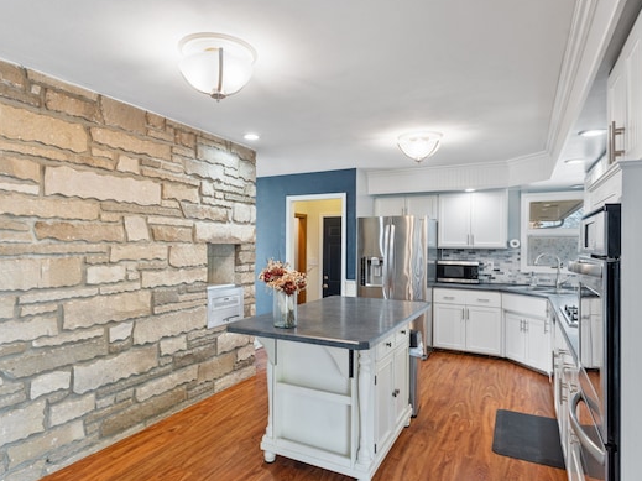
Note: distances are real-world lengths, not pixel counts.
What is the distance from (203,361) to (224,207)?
1446 mm

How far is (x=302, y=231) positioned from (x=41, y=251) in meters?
4.99

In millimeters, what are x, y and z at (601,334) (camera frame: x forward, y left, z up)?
(1256, -853, -287)

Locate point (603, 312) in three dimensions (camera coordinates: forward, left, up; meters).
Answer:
(1.24, -0.84, -0.22)

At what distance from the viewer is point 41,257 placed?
7.81 ft

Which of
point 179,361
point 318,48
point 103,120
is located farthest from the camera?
point 179,361

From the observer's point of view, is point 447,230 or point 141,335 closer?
point 141,335

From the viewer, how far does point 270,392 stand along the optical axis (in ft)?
8.55

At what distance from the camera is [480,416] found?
10.9ft

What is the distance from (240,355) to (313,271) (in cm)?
319

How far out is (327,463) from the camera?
2401mm

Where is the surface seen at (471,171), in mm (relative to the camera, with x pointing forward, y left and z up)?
(5114, -1870, 859)

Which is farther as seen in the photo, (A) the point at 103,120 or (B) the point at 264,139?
(B) the point at 264,139

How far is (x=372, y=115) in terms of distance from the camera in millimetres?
3252

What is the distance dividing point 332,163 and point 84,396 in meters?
3.64

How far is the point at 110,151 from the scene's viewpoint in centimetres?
283

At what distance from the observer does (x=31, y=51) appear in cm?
216

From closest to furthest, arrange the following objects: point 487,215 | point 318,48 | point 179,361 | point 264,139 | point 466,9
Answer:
point 466,9, point 318,48, point 179,361, point 264,139, point 487,215

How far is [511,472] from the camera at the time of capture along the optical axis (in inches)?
99.2

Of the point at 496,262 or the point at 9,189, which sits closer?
the point at 9,189

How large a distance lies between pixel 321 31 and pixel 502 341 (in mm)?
4235

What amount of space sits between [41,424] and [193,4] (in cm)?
247

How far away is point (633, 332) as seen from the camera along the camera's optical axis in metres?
1.16
